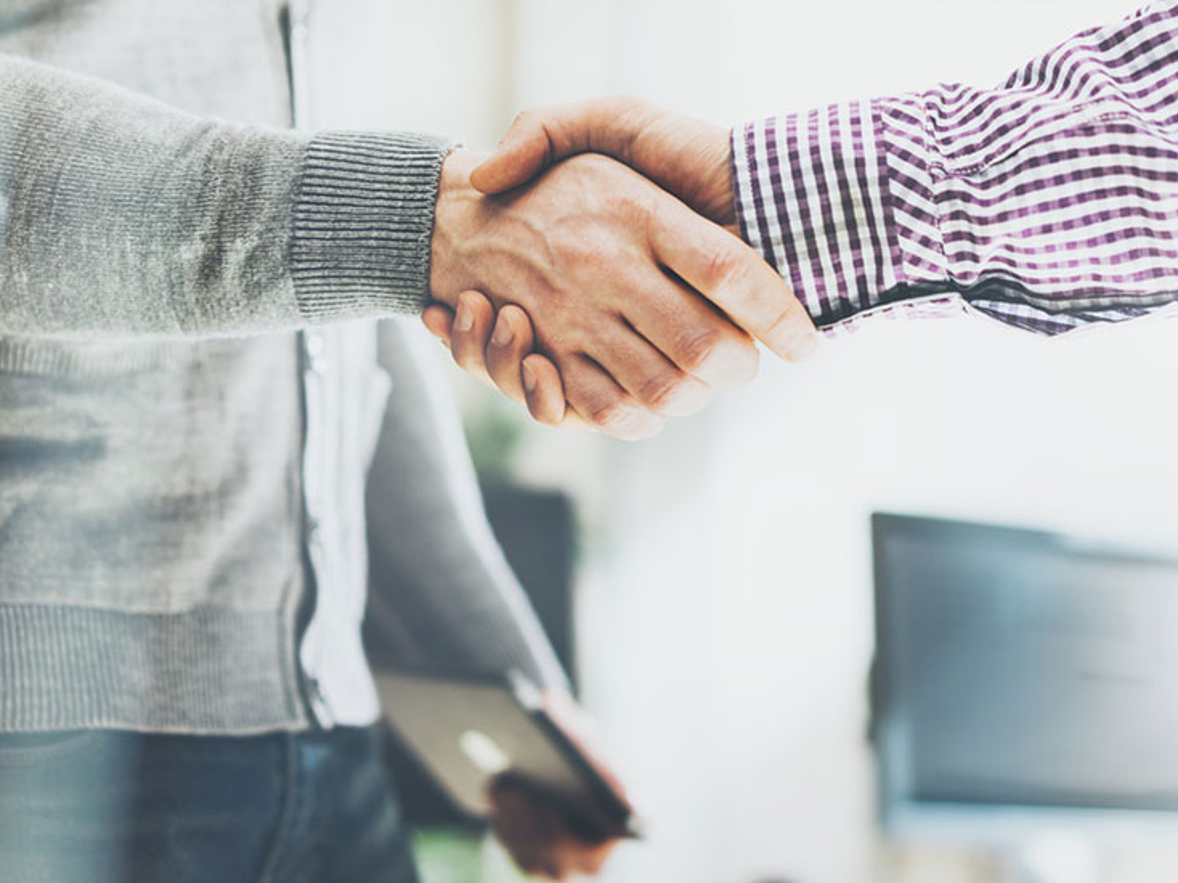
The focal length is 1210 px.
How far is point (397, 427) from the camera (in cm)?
85.1
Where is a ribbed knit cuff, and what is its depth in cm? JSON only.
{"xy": [365, 223], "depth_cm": 54.1}
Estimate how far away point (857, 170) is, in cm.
56.0
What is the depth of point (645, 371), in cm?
57.8
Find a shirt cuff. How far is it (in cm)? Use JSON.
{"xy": [844, 206], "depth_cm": 55.9}
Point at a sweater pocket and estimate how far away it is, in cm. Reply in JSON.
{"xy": [117, 472], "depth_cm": 61.5}
